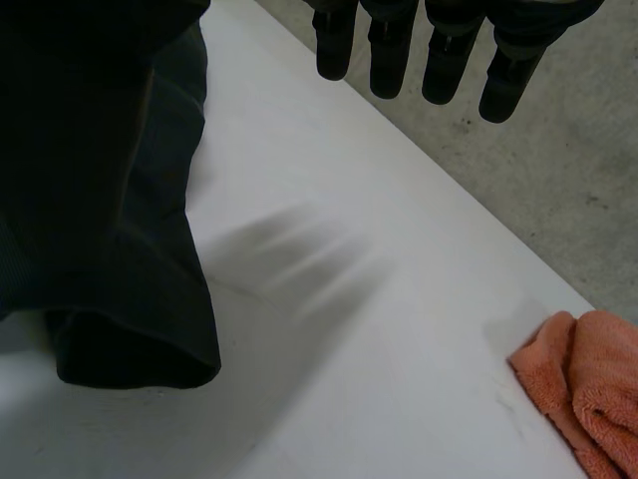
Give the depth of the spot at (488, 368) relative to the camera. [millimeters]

288 mm

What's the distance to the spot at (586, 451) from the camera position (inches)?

10.4 in

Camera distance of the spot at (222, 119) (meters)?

0.322 m

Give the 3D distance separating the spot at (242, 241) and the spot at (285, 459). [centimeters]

11.8 cm

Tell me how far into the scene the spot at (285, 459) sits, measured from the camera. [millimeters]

155 mm

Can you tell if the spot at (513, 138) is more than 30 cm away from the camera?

yes

